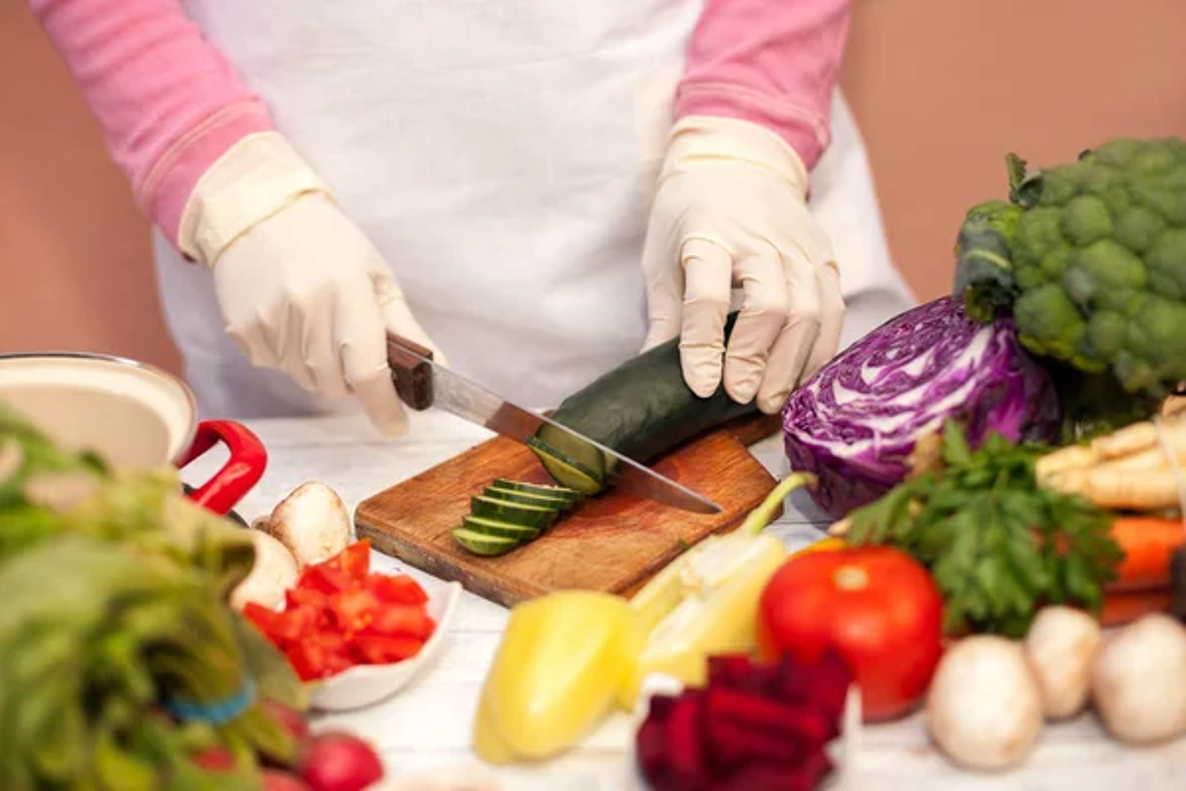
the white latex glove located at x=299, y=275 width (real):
0.102 meters
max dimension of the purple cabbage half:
0.138 meters
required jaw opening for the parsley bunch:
0.116 meters
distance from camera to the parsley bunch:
0.899 meters
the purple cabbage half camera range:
1.015 meters
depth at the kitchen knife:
1.139 meters
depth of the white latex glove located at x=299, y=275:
1.174 meters
